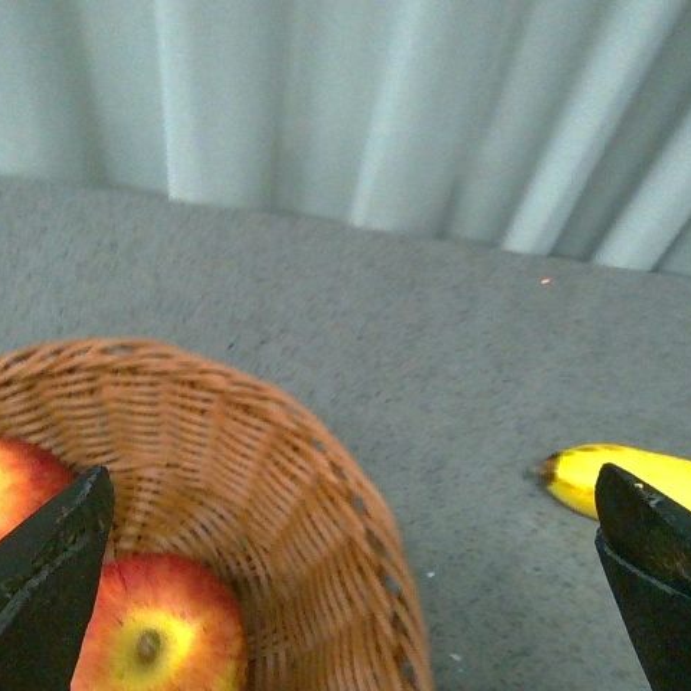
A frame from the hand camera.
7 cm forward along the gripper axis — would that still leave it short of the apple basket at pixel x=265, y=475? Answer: Yep.
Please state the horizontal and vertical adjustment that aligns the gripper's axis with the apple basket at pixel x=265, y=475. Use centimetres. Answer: Go 2.1 cm to the left and 9.9 cm down.
